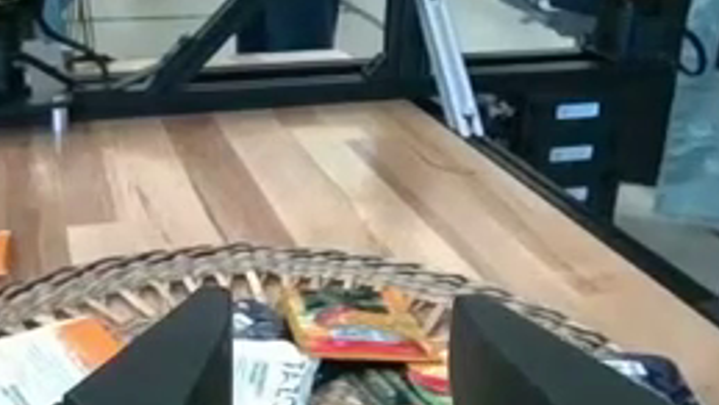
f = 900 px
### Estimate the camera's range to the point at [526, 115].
That's 87.5 cm.

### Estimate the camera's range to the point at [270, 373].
That's 39.7 cm.

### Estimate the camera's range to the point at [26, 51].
That's 74.5 cm.

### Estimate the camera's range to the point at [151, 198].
That's 59.4 cm.

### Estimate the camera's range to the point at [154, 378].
That's 7.8 cm.

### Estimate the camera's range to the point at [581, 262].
That's 53.5 cm.

